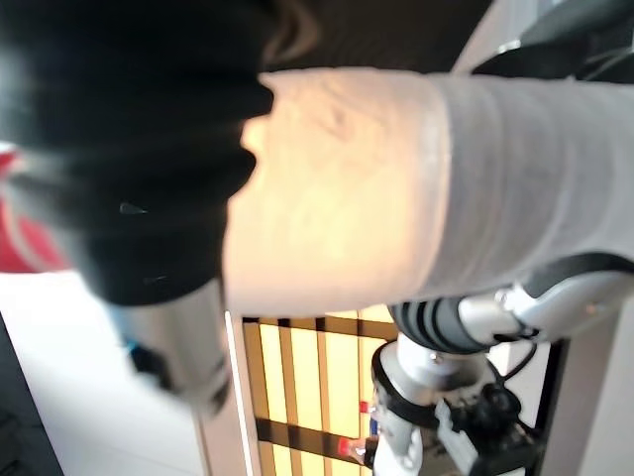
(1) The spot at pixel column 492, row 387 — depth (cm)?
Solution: The estimated depth of the spot at pixel column 492, row 387 from the camera is 27.1 cm.
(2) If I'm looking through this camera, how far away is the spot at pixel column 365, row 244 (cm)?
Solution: The distance from the camera to the spot at pixel column 365, row 244 is 12.7 cm.
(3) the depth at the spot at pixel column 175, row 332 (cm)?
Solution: The spot at pixel column 175, row 332 is at a depth of 9.3 cm.
